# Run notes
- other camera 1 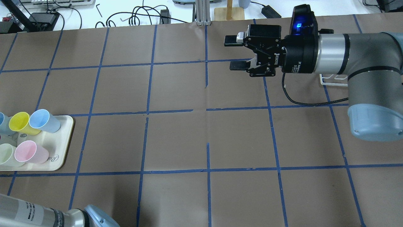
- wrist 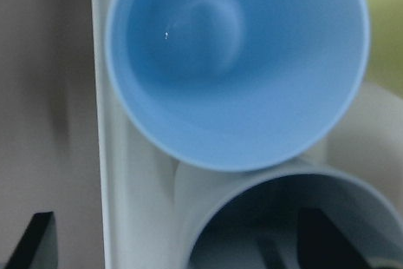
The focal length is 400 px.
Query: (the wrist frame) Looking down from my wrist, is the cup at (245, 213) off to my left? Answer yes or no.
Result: no
